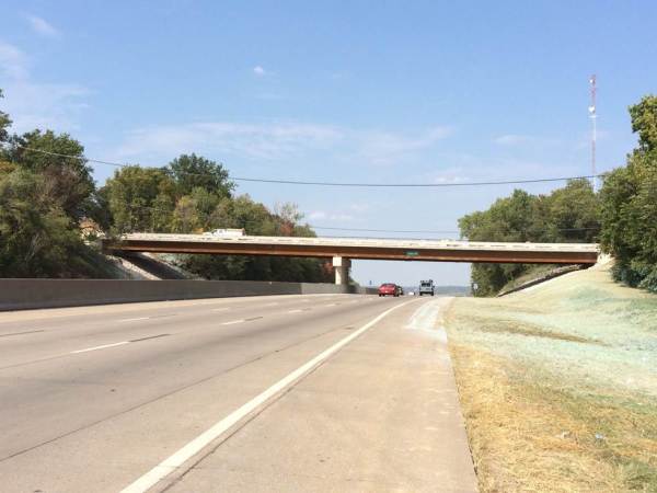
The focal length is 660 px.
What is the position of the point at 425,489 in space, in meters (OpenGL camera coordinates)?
(0.77, -1.94, -5.31)

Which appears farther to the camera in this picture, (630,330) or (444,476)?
(630,330)

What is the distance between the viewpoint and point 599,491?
205 inches

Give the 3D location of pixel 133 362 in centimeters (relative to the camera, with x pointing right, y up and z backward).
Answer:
(-347, -205, -1180)

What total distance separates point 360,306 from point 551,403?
28699 mm

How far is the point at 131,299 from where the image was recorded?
34.5m

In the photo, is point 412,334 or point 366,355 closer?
point 366,355

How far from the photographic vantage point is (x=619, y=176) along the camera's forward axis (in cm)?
4119

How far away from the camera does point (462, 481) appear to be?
18.2ft

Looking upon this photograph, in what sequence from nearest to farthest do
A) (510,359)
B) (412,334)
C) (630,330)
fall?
(510,359), (412,334), (630,330)

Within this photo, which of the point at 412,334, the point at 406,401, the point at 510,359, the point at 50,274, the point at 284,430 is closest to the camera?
the point at 284,430

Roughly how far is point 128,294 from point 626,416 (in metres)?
29.5

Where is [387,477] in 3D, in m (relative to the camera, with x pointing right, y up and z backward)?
(0.49, -1.95, -5.61)

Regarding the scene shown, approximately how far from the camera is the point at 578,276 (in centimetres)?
5862

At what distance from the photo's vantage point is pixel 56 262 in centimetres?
5675

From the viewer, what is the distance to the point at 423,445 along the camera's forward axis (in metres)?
6.66

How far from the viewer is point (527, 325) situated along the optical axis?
927 inches

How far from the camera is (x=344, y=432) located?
7.14 metres

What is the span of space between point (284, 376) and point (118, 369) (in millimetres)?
2730

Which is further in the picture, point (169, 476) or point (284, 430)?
point (284, 430)

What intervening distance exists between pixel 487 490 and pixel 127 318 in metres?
19.1

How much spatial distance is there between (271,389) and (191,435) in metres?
2.76

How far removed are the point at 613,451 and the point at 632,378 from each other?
626 centimetres
